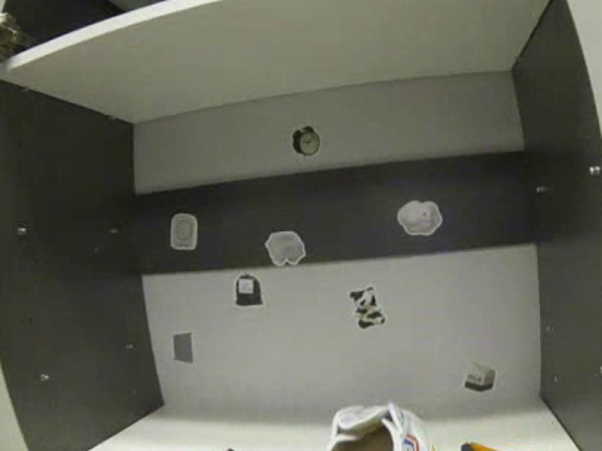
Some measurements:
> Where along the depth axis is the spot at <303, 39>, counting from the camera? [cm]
approx. 41.9 cm
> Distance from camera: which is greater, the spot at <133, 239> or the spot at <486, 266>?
the spot at <133, 239>
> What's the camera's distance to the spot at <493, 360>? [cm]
approx. 52.3 cm
